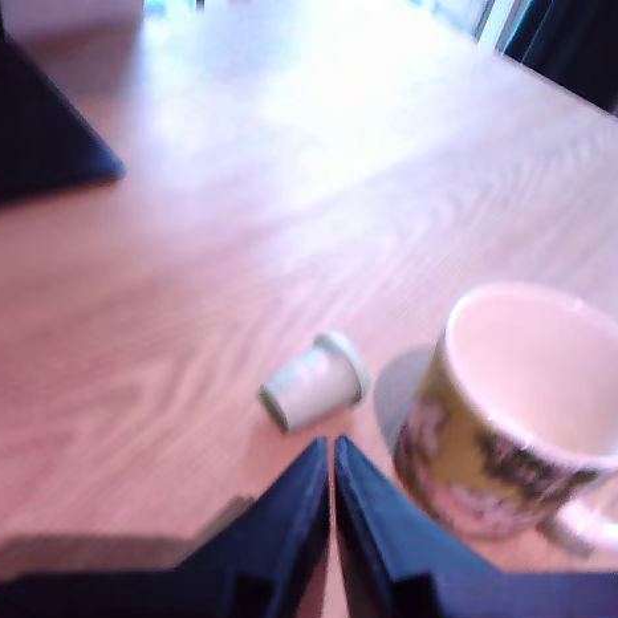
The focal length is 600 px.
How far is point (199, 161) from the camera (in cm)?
39.9
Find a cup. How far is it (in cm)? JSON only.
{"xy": [541, 403], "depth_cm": 26.7}
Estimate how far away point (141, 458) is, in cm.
25.1
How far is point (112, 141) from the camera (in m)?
0.39
